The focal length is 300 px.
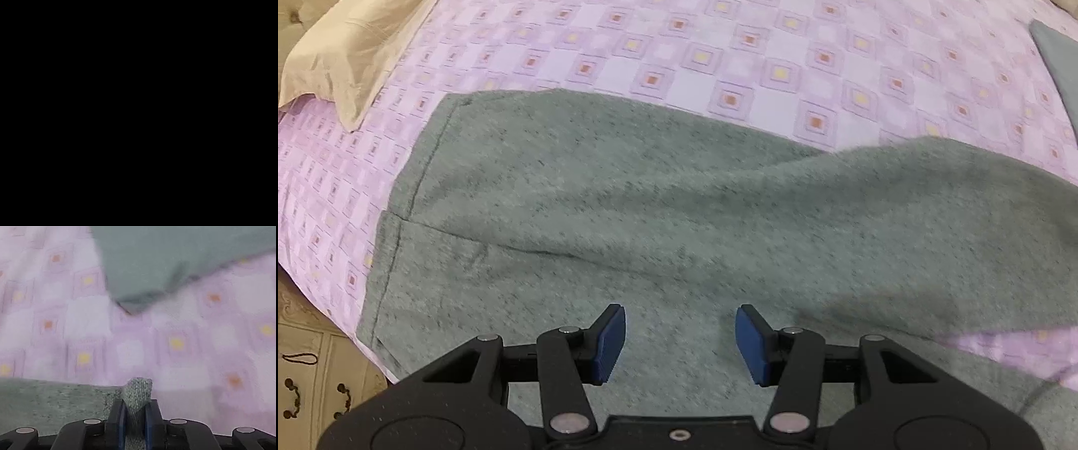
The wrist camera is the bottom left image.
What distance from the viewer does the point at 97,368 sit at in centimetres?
25.8

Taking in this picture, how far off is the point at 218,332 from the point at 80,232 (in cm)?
20.5

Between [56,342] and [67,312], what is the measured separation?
0.03m

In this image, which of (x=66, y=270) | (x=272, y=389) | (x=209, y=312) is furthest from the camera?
(x=66, y=270)

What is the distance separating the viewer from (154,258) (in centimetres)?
30.4

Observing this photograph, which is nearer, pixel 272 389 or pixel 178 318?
pixel 272 389

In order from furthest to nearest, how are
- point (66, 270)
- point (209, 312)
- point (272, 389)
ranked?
point (66, 270) > point (209, 312) > point (272, 389)

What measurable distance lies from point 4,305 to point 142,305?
151 millimetres

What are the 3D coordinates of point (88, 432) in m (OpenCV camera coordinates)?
(-0.015, 0.030, 0.094)

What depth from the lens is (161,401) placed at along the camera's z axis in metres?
0.23

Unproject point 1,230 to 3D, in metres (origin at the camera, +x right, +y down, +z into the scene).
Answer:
(-0.193, -0.151, 0.393)

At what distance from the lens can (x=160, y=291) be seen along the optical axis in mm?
284

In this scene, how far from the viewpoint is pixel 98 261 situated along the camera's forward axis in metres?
0.32

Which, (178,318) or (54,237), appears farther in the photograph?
(54,237)

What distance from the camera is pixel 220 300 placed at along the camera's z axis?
27.2 cm

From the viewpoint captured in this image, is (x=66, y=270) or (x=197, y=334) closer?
(x=197, y=334)

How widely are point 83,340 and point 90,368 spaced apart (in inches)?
1.16

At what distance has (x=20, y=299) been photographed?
312 mm

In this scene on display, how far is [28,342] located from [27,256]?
0.414ft

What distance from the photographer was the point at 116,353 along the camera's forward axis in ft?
0.86

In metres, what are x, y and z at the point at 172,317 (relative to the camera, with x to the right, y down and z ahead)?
(0.030, -0.018, 0.270)

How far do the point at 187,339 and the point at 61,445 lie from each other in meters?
0.19

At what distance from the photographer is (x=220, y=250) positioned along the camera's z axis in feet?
0.97
